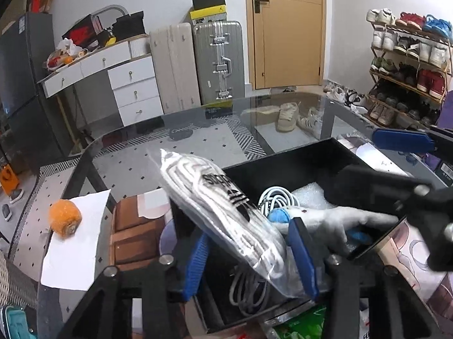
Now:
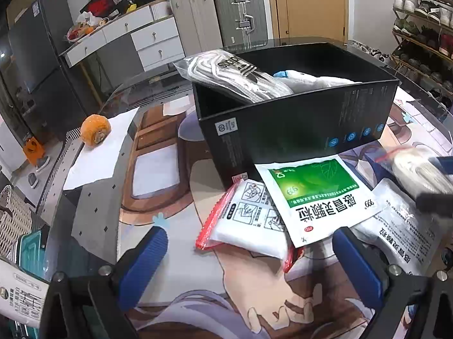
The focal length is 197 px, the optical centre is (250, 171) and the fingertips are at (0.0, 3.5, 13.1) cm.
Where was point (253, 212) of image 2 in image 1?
out of view
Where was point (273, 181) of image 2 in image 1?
out of view
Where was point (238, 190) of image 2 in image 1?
out of view
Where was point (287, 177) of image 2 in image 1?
[293, 334]
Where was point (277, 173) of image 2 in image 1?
[283, 332]
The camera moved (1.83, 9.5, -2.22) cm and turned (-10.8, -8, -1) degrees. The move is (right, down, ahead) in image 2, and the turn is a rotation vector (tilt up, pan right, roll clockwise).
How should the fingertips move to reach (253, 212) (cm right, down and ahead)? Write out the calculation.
Match in image 1: out of view, so can't triangulate
Estimated depth ≈ 12.5 cm
Right of the camera = (x − centre x) × depth / focal length = (253 − 250) × 12.5 / 197 = 0.2 cm
Down from the camera = (y − centre y) × depth / focal length = (212 − 171) × 12.5 / 197 = 2.6 cm
From the fingertips = (right, down, depth) − fingertips = (0.2, 2.6, 12.5) − (0.0, 3.5, 13.1) = (0.2, -0.9, -0.6) cm
Would the fingertips close on that exact spot? yes
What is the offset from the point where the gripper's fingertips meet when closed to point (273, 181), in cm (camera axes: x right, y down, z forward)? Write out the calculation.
Match in image 1: out of view, so can't triangulate
Estimated depth ≈ 13.7 cm
Right of the camera = (x − centre x) × depth / focal length = (273 − 250) × 13.7 / 197 = 1.6 cm
Down from the camera = (y − centre y) × depth / focal length = (181 − 171) × 13.7 / 197 = 0.7 cm
From the fingertips = (right, down, depth) − fingertips = (1.6, 0.7, 13.7) − (0.0, 3.5, 13.1) = (1.6, -2.8, 0.6) cm
Would the fingertips close on that exact spot? no
